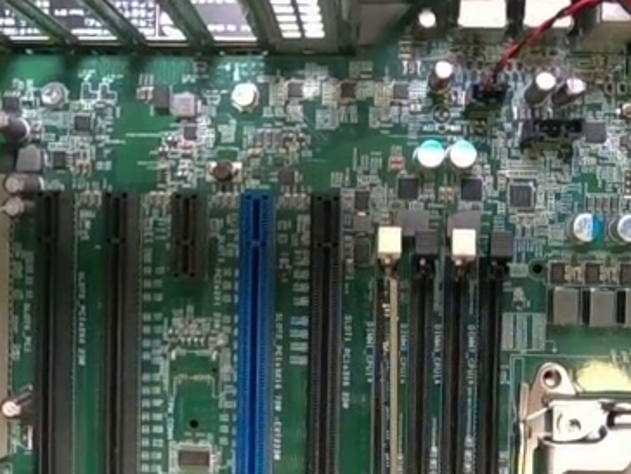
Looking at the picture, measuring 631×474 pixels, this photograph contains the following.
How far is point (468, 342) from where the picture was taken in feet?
0.66

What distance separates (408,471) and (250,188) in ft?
0.32

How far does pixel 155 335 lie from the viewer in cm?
21.0

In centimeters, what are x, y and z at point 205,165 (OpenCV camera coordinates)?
(-3.3, -2.1, 21.1)

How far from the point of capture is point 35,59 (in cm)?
21.5

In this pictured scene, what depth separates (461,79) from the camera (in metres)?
0.20

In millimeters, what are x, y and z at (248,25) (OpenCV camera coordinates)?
(-20, -63, 206)

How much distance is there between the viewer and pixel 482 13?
19.0cm

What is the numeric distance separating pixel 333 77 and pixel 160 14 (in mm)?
57

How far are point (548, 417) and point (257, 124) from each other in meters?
0.12

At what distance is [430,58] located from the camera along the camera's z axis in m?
0.21

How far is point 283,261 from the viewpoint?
0.681 ft

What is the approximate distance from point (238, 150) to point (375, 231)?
0.159 ft

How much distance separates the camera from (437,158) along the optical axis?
0.647 ft

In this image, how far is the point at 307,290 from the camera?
20.7cm

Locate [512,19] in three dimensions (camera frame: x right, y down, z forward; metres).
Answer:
(0.058, -0.063, 0.199)

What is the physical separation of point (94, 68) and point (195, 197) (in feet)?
0.17

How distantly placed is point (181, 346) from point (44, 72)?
3.71 inches
